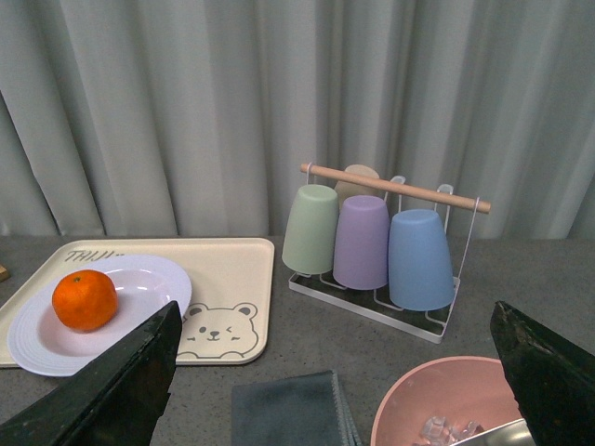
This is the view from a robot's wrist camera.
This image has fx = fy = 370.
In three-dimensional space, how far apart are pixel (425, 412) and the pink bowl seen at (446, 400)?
0.9 inches
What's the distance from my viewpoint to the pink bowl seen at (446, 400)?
13.4 inches
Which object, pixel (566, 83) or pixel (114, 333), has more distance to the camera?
pixel (566, 83)
